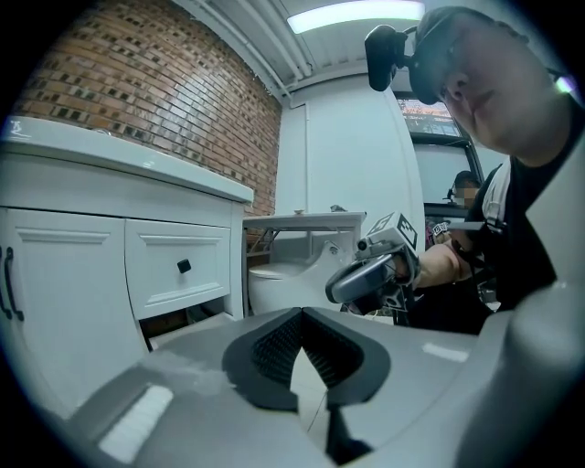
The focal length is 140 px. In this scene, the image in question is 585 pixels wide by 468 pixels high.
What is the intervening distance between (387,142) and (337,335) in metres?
1.547

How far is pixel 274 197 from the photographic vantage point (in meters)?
1.491

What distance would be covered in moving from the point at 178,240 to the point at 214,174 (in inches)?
7.98

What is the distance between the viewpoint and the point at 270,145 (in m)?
1.382

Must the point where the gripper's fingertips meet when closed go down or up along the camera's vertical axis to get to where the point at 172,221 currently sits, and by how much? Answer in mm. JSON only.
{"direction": "up", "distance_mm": 87}

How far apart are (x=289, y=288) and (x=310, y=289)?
0.108 meters

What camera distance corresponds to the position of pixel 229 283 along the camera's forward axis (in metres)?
0.428

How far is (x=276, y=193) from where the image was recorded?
1.485 metres

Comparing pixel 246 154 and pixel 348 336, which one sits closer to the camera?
pixel 348 336

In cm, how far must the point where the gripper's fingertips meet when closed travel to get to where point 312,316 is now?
1.9

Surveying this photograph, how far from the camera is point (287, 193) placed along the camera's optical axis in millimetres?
1423

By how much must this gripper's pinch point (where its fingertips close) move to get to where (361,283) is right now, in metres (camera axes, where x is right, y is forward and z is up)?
(0.075, 0.049, -0.008)

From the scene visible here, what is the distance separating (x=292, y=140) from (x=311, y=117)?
374mm

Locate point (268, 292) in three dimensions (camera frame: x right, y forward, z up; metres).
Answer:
(-0.145, 0.704, -0.310)

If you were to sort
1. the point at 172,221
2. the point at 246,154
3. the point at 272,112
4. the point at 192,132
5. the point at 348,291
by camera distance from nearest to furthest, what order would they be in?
the point at 348,291 < the point at 172,221 < the point at 192,132 < the point at 246,154 < the point at 272,112

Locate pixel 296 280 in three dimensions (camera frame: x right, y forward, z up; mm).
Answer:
(7, 691, -231)

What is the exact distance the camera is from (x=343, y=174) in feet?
3.852

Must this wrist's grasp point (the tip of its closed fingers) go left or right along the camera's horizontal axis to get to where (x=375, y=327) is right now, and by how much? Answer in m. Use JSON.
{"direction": "right", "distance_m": 0.037}

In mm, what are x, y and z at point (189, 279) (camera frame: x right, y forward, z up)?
(-284, 310, -118)

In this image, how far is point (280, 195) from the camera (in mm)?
1463

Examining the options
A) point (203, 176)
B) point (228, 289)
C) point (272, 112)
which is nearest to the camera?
point (203, 176)

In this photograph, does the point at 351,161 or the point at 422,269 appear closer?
the point at 422,269

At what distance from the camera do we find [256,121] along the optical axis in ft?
3.803

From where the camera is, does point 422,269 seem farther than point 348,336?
Yes

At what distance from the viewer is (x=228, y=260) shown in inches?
16.73

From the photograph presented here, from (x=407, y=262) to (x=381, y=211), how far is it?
1037mm

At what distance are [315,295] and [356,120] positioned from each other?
166.3cm
